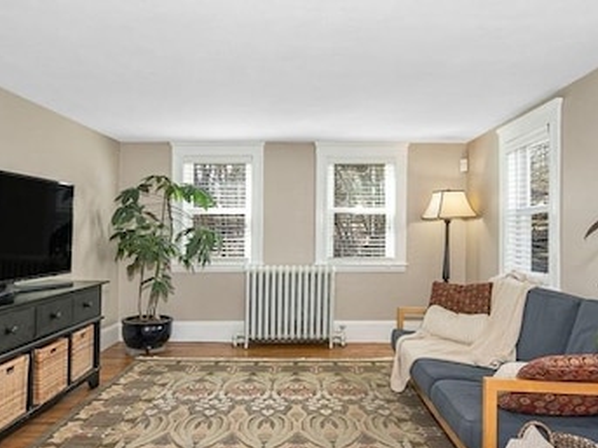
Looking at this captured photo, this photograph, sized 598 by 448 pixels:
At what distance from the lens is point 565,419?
2.17 meters

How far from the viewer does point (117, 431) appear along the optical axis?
2.99m

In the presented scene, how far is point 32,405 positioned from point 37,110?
2336mm

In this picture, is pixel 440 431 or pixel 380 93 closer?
pixel 440 431

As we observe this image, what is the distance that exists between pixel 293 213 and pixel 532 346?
10.00ft

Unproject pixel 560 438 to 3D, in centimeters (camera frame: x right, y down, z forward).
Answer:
(110, 90, 193)

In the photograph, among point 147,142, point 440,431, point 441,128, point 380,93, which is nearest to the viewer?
point 440,431

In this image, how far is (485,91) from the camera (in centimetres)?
346

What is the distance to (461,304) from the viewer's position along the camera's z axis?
369 cm

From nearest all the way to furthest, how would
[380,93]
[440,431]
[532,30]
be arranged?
[532,30], [440,431], [380,93]

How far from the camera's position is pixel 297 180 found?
5430mm

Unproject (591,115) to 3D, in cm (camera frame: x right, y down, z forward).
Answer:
(189, -69, 303)

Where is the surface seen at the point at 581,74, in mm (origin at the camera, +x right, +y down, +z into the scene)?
(1848, -974, 3085)

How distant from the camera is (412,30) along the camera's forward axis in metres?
2.47

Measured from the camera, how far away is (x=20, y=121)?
3817 mm

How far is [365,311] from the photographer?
212 inches

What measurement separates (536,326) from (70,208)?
11.6ft

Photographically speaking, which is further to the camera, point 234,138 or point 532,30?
point 234,138

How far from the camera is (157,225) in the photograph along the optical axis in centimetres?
507

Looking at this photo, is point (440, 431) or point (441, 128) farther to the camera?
point (441, 128)

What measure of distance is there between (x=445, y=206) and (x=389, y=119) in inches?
47.4

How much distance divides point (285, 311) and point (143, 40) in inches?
128

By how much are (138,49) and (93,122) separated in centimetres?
205
